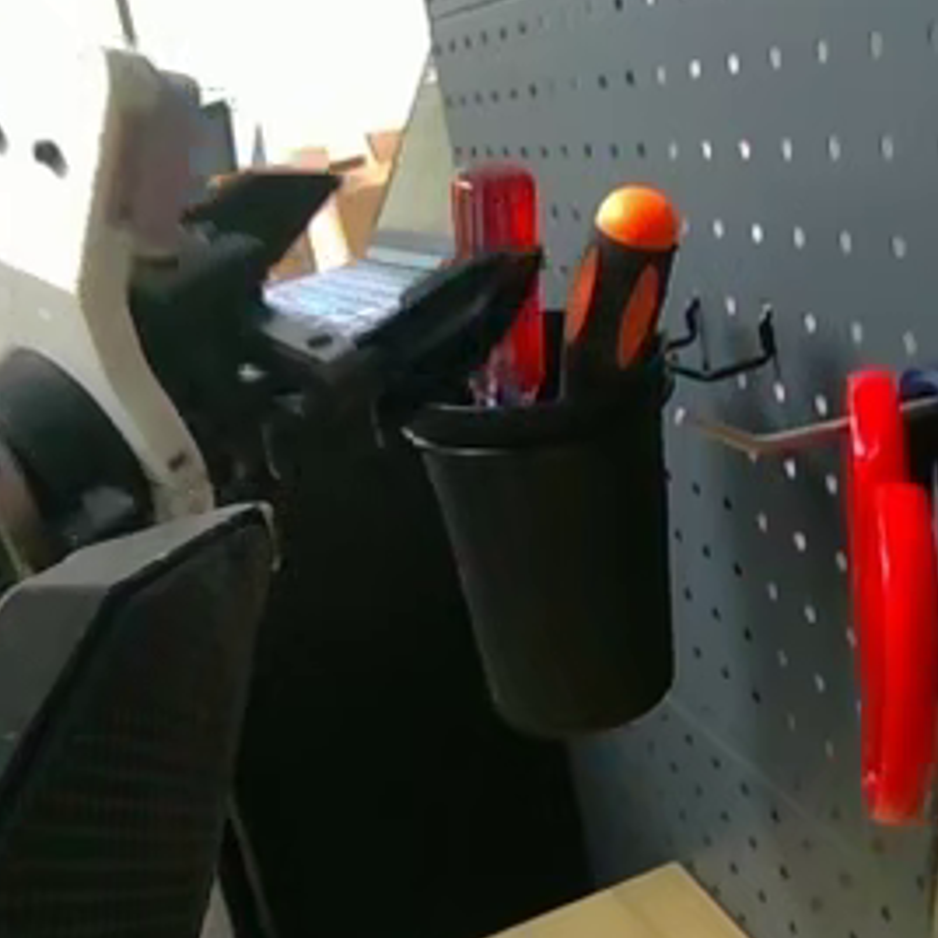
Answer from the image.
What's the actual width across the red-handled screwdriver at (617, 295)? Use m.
0.025
